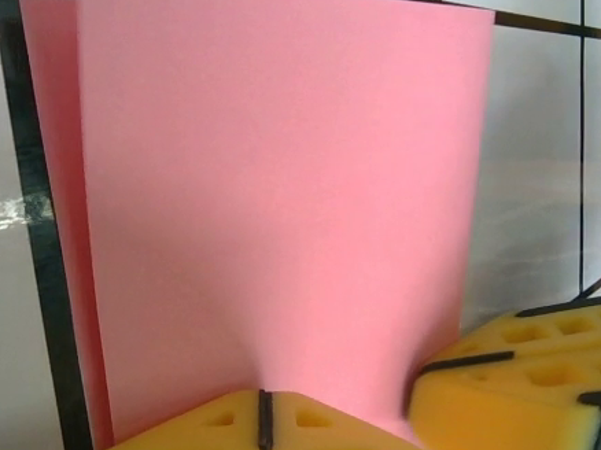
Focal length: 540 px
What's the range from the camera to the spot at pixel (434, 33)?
Approximately 12.7 cm.
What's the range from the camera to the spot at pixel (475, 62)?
Approximately 14.4 cm.
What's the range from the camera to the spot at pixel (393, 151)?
Approximately 11.8 cm.
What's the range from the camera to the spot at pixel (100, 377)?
Approximately 7.6 cm.
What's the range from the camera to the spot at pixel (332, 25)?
Approximately 10.2 cm.
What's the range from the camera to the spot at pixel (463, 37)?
Approximately 13.7 cm.
